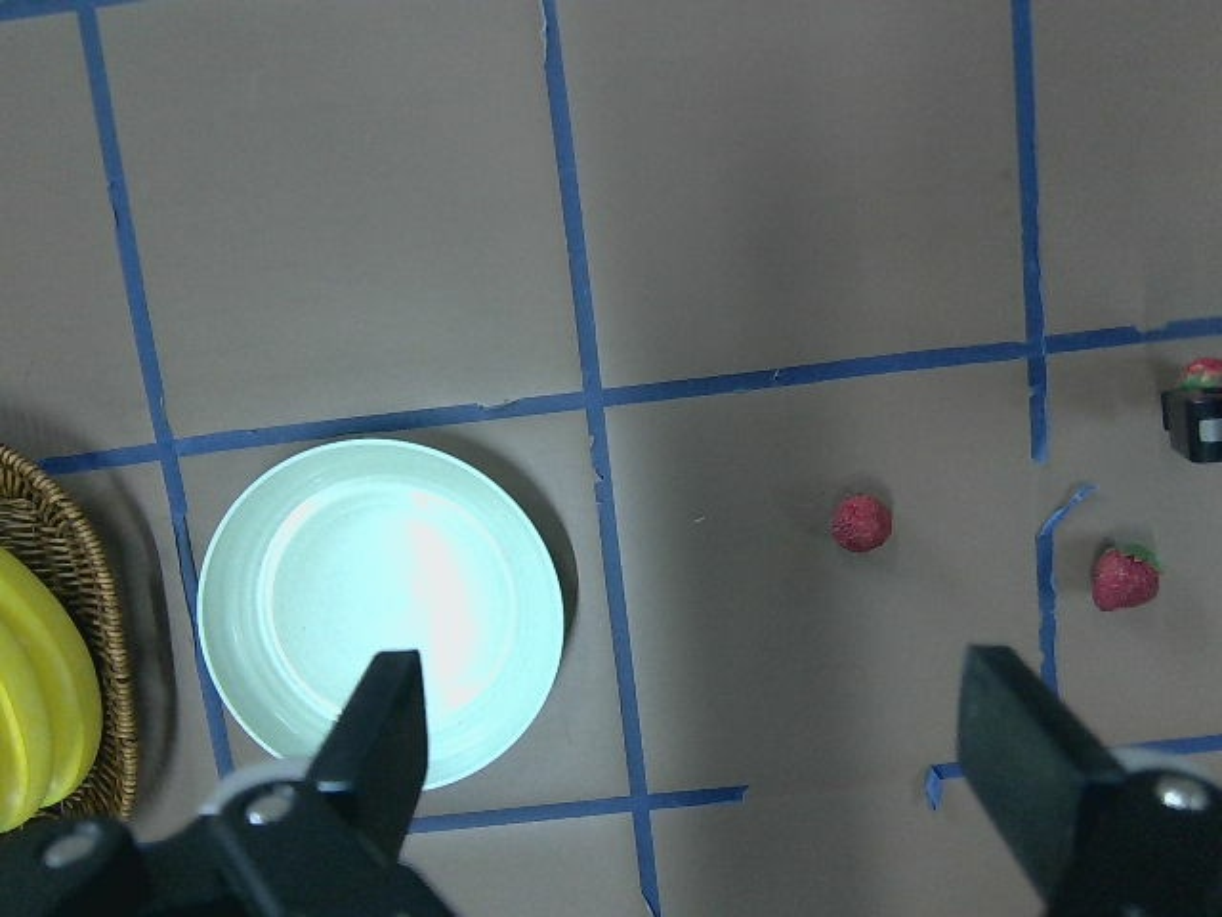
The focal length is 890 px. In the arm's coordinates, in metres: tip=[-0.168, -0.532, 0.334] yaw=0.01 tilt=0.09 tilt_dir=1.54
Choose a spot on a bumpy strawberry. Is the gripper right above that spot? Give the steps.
Bumpy strawberry: pixel (1127, 572)
Going straight down, the gripper lands at: (659, 454)
Gap right in the image ≈ 0.245 m
Gap up in the image ≈ -0.063 m
Image right, in the arm's axes = (cos(yaw), sin(yaw)) = (cos(0.01), sin(0.01)) = (1.000, 0.010)
Image up, in the arm's axes = (-sin(yaw), cos(yaw)) = (-0.010, 1.000)
Move = gap right × image right + gap up × image up = 0.245 × (1.000, 0.010) + (-0.063) × (-0.010, 1.000) = (0.246, -0.061) m
New position = tip + move = (-0.168, -0.532) + (0.246, -0.061) = (0.078, -0.593) m
Distance to move = √(0.246² + (-0.061)²) = 0.253 m
Lined up (within 0.02 m)? 0.253 ≥ 0.02, so no
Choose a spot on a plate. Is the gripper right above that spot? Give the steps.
Plate: pixel (367, 545)
Going straight down, the gripper lands at: (659, 454)
Gap right in the image ≈ -0.161 m
Gap up in the image ≈ -0.047 m
Image right, in the arm's axes = (cos(yaw), sin(yaw)) = (cos(0.01), sin(0.01)) = (1.000, 0.010)
Image up, in the arm's axes = (-sin(yaw), cos(yaw)) = (-0.010, 1.000)
Move = gap right × image right + gap up × image up = -0.161 × (1.000, 0.010) + (-0.047) × (-0.010, 1.000) = (-0.161, -0.049) m
New position = tip + move = (-0.168, -0.532) + (-0.161, -0.049) = (-0.329, -0.581) m
Distance to move = √((-0.161)² + (-0.049)²) = 0.168 m
Lined up (within 0.02 m)? 0.168 ≥ 0.02, so no
